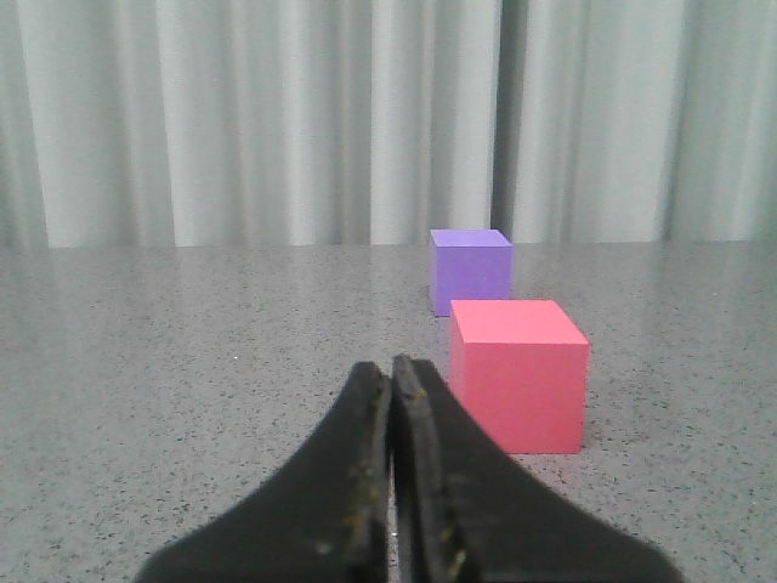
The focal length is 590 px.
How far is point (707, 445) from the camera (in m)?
0.312
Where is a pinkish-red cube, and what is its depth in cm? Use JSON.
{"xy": [519, 352], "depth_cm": 28.7}
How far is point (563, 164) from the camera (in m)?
0.733
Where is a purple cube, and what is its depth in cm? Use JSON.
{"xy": [470, 258], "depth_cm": 47.6}
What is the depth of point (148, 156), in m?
0.704
